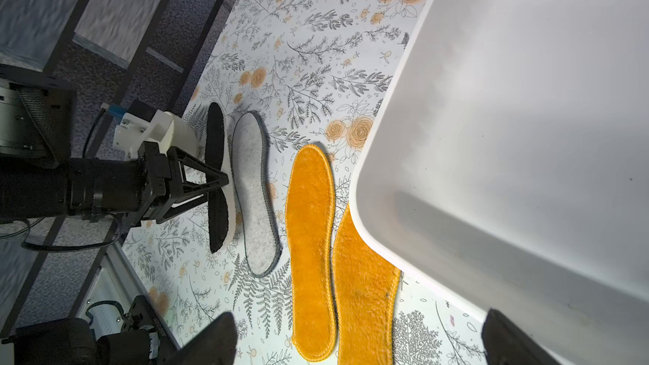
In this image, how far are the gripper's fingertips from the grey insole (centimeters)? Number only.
31.9
